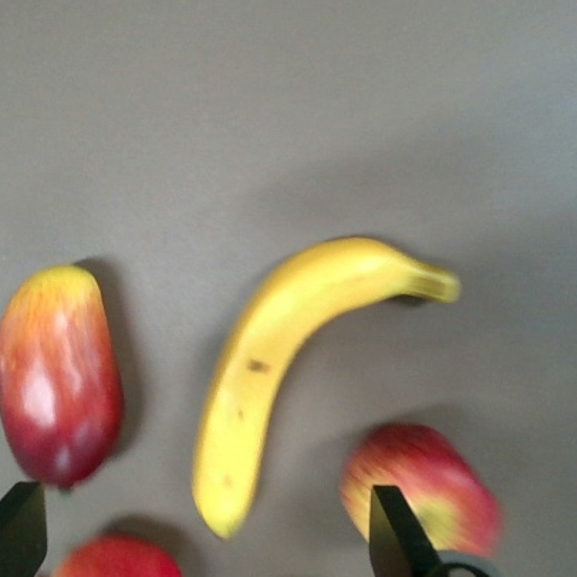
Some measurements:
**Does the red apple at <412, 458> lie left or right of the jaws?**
For the red apple at <412, 458>, it's right.

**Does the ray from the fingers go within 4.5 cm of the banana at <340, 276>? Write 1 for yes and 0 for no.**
0

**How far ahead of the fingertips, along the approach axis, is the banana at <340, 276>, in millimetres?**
About 117 mm along the axis.

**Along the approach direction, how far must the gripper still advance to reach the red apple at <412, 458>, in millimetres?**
Something like 94 mm.

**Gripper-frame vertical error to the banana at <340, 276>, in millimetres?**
Move the gripper 66 mm up.

